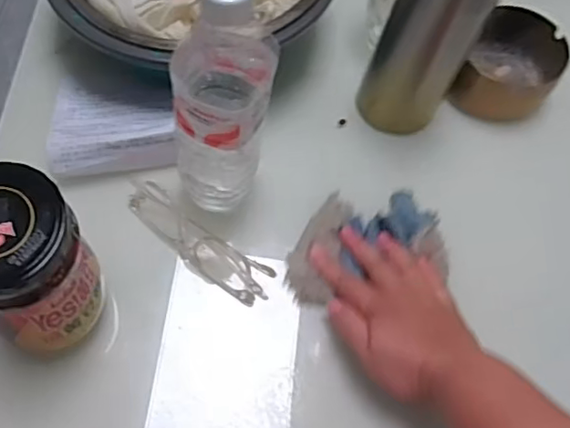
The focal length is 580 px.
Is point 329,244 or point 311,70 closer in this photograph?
point 329,244

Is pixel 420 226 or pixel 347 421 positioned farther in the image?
pixel 420 226

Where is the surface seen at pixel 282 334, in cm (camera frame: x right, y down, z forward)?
(-0.5, 9.7, 47.1)

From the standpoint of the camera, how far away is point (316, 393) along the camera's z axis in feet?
1.485

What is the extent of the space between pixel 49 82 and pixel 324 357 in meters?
0.364

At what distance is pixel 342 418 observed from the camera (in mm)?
447

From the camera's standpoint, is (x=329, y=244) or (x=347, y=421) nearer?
(x=347, y=421)

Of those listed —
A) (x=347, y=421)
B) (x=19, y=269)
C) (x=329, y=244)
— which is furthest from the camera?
(x=329, y=244)

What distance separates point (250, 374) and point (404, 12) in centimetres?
30.3

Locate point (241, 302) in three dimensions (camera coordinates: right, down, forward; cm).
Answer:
(-3.8, 7.3, 48.0)

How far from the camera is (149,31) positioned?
47.6 cm

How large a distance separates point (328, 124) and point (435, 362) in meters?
0.249

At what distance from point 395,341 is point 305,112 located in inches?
9.60

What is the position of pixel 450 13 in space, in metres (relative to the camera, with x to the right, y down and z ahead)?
(0.117, -0.148, 0.461)

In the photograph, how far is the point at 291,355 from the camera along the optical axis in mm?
464

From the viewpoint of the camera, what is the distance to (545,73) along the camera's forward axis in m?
0.597

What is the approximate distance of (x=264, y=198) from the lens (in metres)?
0.529

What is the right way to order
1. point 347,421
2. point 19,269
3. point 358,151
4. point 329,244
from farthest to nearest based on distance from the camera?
point 358,151 > point 329,244 > point 347,421 > point 19,269

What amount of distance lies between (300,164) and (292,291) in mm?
123

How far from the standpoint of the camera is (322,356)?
46.5 cm

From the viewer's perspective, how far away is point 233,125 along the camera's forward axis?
0.385 m

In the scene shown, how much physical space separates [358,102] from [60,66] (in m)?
0.295

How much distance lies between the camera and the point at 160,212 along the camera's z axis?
0.500m
